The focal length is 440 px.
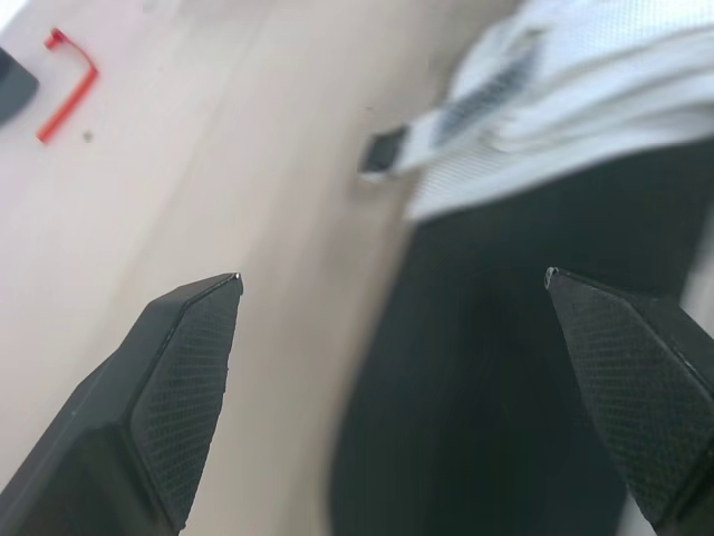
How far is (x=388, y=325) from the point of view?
0.154 meters

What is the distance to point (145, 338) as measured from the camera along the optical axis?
2.64 inches

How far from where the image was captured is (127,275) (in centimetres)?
23.0

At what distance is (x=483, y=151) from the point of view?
15.9cm

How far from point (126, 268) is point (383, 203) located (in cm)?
14.4

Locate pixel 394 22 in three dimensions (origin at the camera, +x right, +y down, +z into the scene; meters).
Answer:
(0.021, -0.142, 0.253)

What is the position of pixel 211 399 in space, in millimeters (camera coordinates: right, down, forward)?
(-27, 24, 80)

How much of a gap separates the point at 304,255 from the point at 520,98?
0.335 feet

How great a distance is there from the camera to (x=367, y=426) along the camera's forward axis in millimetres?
140

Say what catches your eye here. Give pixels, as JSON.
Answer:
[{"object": "black footbed", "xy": [491, 367]}]

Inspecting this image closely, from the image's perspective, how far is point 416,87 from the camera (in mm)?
217

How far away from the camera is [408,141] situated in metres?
0.178

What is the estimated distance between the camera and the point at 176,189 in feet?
0.827

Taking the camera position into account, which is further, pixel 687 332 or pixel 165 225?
pixel 165 225

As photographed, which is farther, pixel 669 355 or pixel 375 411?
pixel 375 411

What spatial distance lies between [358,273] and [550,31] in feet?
0.335

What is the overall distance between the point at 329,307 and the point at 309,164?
8.3cm

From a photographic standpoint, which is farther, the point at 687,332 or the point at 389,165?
the point at 389,165
